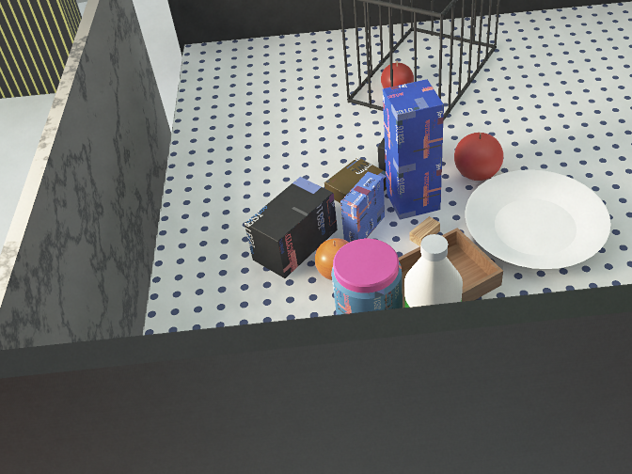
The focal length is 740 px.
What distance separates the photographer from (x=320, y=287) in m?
1.082

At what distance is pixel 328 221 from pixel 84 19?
547mm

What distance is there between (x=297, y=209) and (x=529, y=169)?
1.268ft

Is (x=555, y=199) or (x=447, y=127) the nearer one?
(x=555, y=199)

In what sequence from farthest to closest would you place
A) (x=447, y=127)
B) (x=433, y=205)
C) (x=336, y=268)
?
(x=447, y=127)
(x=433, y=205)
(x=336, y=268)

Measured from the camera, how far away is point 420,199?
114.3cm

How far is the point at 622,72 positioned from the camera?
4.540 ft

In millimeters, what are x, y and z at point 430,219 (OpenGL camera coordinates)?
(175, 27, -1132)

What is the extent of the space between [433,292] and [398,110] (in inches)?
11.85

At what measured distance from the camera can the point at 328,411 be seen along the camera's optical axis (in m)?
0.469

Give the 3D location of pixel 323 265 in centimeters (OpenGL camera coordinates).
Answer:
(1.2, -4.1, -105.4)

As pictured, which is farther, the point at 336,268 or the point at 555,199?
the point at 555,199

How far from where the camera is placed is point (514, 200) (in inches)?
45.76

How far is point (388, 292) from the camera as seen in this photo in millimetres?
890

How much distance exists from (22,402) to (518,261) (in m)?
0.765

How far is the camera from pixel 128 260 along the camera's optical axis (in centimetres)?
132.2

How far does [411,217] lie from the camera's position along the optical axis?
116.4 cm
